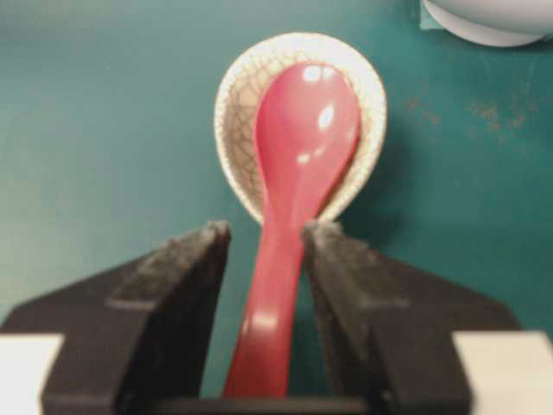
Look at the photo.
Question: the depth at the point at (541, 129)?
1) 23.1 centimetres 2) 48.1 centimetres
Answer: 1

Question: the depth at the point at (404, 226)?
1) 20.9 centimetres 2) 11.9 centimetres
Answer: 1

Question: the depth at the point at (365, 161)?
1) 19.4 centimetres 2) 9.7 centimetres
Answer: 1

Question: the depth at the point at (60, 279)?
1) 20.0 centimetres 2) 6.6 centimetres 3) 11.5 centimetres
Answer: 1

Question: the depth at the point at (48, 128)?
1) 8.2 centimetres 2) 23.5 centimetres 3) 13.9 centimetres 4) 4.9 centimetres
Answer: 2

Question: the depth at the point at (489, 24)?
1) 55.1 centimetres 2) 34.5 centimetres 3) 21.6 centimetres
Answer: 3

